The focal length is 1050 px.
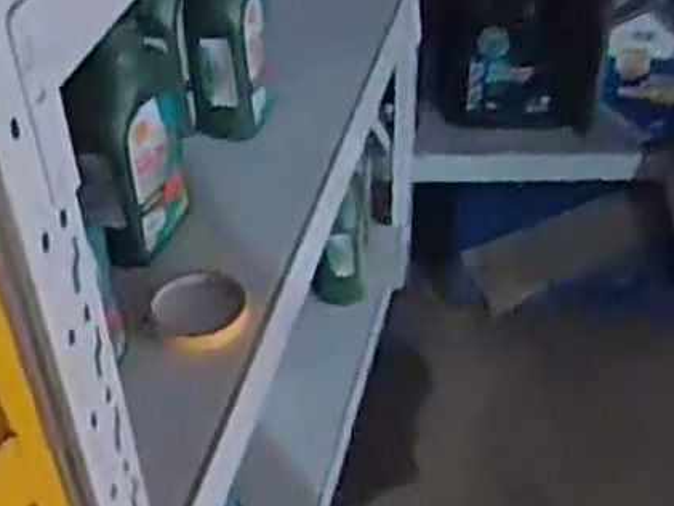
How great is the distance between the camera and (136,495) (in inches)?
24.66

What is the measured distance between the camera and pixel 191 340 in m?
0.881

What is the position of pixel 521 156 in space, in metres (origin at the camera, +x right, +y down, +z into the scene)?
(0.325, -0.170, 1.857)

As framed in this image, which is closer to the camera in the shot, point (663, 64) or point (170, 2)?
point (170, 2)

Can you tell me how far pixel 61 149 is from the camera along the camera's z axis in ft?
1.568

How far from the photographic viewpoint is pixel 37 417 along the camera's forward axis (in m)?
0.509

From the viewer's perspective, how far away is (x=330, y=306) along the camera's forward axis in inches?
57.94

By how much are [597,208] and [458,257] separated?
26.3 cm

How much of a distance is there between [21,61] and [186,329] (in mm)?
472

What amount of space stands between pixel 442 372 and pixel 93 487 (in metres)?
1.288

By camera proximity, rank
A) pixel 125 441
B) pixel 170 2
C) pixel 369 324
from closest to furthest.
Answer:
pixel 125 441 → pixel 170 2 → pixel 369 324

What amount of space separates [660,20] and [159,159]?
1.080 metres

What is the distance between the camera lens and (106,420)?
57.3 centimetres

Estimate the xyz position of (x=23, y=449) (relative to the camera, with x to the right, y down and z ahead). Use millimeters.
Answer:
(-148, 93, 499)

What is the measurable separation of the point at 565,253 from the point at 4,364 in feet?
4.883

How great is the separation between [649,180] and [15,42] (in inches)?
57.12

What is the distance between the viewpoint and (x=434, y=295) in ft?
6.245

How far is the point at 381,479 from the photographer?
145.8 cm

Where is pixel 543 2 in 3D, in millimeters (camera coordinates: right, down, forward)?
(368, -446, 1886)

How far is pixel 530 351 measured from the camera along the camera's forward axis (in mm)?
1794

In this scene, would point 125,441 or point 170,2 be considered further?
point 170,2

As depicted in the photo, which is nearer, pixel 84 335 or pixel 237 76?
pixel 84 335

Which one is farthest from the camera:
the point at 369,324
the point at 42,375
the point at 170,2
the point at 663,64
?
the point at 663,64
